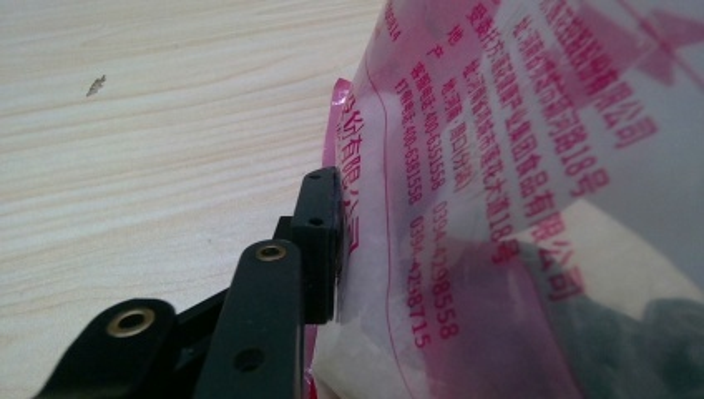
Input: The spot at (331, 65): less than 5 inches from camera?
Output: No
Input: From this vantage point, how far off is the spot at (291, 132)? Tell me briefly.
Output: 6.7 inches, roughly.
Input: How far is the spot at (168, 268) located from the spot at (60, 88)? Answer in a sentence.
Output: The distance is about 4.9 inches.
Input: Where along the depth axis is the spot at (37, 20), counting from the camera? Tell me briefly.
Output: Approximately 8.4 inches.
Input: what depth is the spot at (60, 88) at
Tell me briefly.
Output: 7.2 inches from the camera.
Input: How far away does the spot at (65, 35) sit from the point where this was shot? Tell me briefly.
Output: Around 8.1 inches.
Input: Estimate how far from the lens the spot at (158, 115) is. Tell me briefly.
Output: Close to 6.9 inches.
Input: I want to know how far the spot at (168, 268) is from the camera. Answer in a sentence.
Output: It's about 5.2 inches away.
